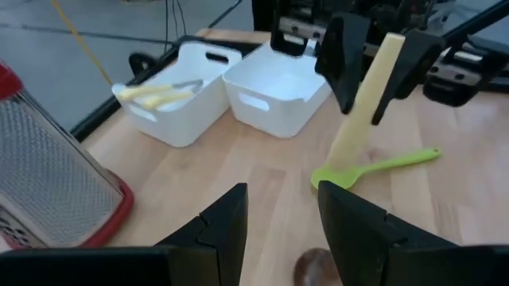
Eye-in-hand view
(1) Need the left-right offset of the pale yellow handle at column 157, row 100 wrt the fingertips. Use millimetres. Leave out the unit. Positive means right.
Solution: -148
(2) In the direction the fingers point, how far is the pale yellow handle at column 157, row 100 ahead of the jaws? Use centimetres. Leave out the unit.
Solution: 25.8
